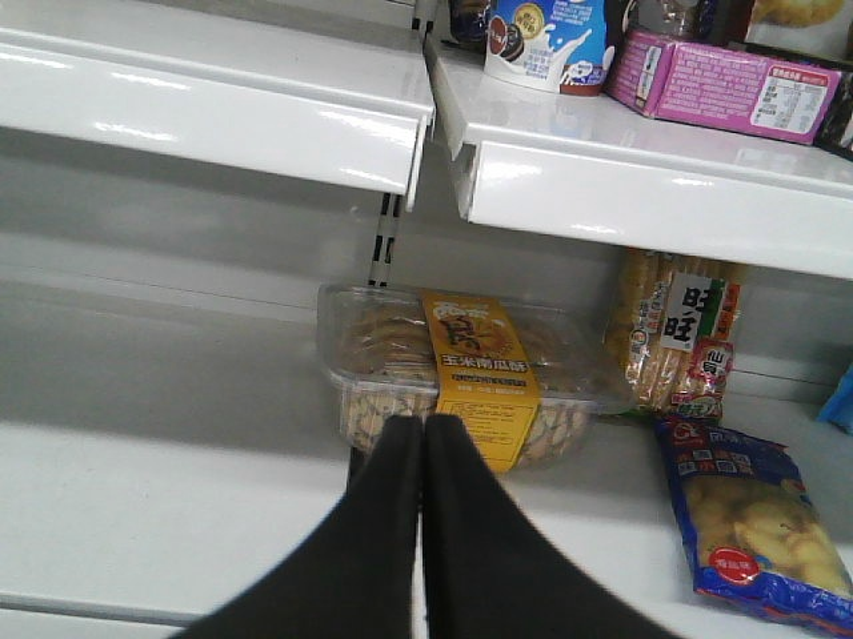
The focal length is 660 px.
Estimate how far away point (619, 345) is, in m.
0.617
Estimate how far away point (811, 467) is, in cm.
61.2
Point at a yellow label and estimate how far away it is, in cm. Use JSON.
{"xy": [460, 366], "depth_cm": 47.7}
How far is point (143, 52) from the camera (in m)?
0.244
